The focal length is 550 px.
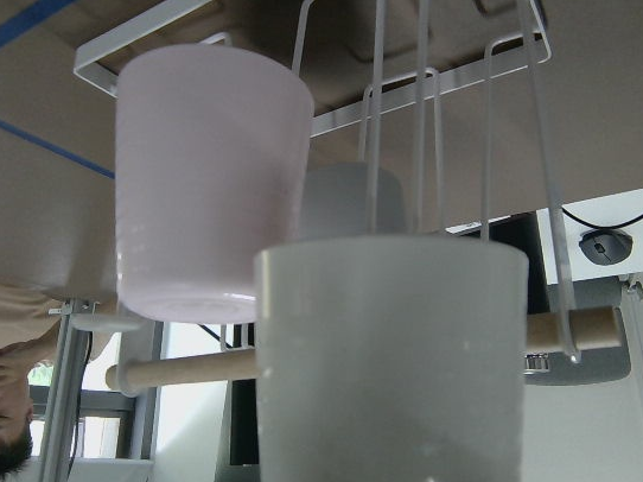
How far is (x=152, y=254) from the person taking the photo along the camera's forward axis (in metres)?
0.172

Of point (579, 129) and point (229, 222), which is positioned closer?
point (229, 222)

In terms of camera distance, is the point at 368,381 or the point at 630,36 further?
the point at 630,36

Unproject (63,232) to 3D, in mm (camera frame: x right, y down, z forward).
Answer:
(-268, -9, 578)

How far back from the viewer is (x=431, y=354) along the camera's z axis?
10.7cm

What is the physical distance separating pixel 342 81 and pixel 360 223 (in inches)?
4.21

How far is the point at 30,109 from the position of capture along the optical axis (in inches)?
14.24

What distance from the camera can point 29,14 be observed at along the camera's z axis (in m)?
0.280

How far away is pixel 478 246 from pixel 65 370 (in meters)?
0.813

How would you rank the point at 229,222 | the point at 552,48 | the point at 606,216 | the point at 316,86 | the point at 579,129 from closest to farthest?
the point at 229,222
the point at 552,48
the point at 316,86
the point at 579,129
the point at 606,216

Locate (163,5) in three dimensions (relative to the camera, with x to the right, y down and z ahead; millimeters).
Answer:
(-78, -116, 270)

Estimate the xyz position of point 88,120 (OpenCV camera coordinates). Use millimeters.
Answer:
(-158, -82, 374)

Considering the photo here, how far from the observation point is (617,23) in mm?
279

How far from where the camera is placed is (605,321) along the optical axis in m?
0.174

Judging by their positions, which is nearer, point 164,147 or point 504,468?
point 504,468

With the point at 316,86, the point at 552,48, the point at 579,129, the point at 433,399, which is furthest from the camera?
the point at 579,129

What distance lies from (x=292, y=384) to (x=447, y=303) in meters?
0.037

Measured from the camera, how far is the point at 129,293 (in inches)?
7.01

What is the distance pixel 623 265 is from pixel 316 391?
3.521 feet

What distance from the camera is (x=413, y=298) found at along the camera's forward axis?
0.108 metres

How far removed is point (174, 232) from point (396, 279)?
87mm

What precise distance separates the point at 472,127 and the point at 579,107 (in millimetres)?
69

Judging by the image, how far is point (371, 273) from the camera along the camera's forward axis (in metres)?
0.109
